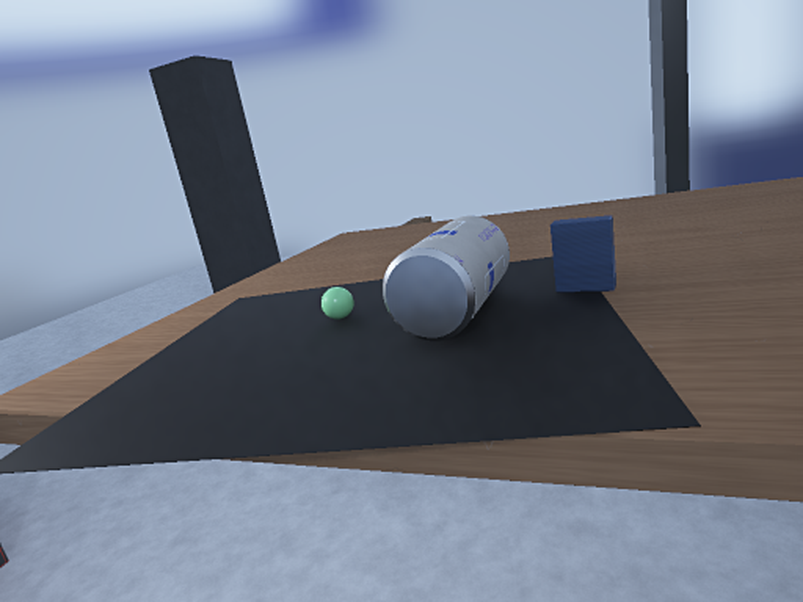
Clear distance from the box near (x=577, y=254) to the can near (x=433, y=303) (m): 0.037
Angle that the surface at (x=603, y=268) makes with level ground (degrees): 90
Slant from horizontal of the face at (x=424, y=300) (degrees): 90
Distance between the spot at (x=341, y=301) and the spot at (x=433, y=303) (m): 0.113
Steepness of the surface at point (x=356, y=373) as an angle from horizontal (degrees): 0
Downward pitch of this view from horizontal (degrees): 16
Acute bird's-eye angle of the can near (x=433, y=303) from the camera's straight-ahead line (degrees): 26
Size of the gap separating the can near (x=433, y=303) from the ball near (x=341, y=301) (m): 0.060
